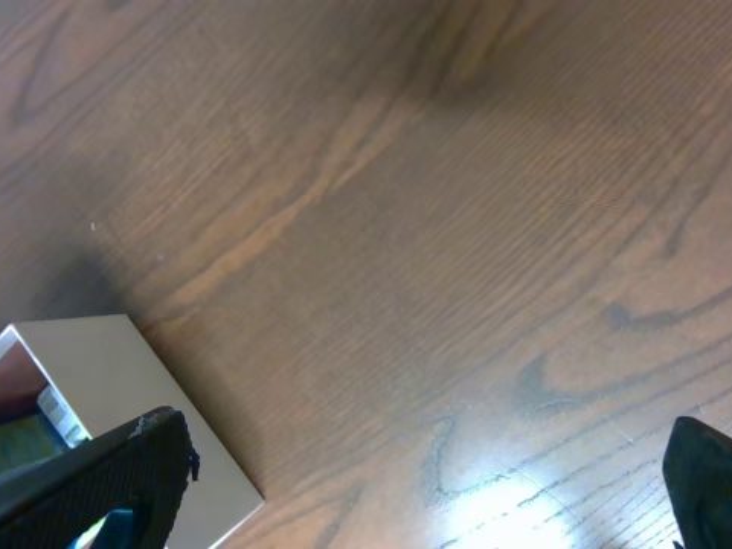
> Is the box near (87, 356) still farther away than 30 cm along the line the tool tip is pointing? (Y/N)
N
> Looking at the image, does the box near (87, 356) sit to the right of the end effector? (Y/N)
N
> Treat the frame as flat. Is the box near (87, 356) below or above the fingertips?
above
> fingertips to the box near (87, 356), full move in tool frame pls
23.0 cm left, 12.1 cm down and 20.9 cm forward
